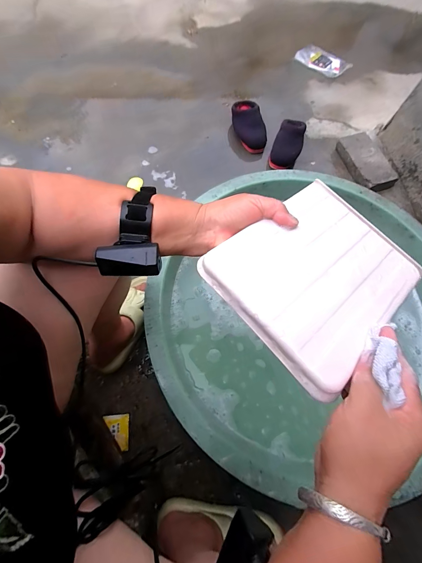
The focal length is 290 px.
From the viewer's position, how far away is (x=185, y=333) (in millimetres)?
693

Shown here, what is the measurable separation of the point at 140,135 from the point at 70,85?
428 mm

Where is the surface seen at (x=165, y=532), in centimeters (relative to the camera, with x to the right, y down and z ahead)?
(-8.7, 46.9, 58.3)

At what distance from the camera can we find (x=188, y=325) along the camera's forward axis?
2.293ft

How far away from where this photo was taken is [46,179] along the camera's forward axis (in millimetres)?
309

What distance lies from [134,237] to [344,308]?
0.238 m

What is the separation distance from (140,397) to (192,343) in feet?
0.667

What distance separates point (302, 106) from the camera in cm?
117.9

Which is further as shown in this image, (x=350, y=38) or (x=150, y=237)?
(x=350, y=38)

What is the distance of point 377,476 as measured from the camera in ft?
0.732

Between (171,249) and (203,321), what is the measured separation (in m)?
0.378

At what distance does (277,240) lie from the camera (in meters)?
0.332

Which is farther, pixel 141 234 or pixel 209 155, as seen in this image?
pixel 209 155

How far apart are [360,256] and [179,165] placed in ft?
2.885

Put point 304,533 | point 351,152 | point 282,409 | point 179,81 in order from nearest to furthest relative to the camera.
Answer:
point 304,533 < point 282,409 < point 351,152 < point 179,81

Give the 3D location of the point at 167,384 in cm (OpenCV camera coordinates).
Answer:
(-8.6, 20.0, 58.3)

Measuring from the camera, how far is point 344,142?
40.69 inches

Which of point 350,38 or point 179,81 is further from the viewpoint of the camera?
point 350,38

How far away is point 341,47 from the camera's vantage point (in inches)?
55.70

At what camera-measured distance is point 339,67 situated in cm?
127.3

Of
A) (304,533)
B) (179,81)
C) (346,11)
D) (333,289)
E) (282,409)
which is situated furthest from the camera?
(346,11)

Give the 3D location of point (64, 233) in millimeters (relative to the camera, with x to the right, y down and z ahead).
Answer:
(-166, -55, 317)

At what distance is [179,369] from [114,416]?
248mm
